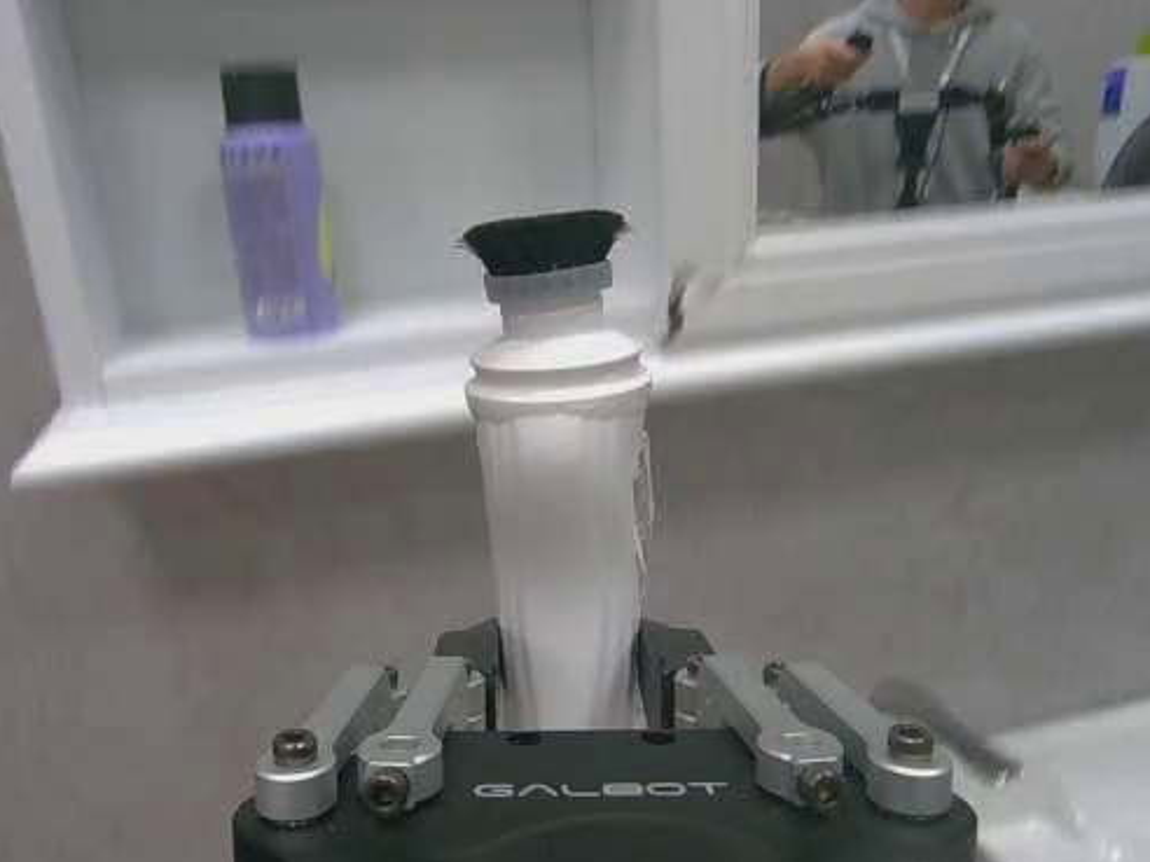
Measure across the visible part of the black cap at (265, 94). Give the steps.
Real span ≈ 3.0 cm
Edges: (223, 96), (298, 93)
Span in the image = sqrt((298 - 223)^2 + (96 - 93)^2) = 75 px
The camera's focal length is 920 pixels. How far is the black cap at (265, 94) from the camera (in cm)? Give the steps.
Distance from the camera = focal length * real span / span in the image = 920 * 3.0 / 75 = 36.8 cm
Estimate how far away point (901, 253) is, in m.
0.44
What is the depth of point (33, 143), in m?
0.34
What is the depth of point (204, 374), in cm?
39.3
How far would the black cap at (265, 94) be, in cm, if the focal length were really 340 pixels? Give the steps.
Distance from the camera = focal length * real span / span in the image = 340 * 3.0 / 75 = 13.6 cm
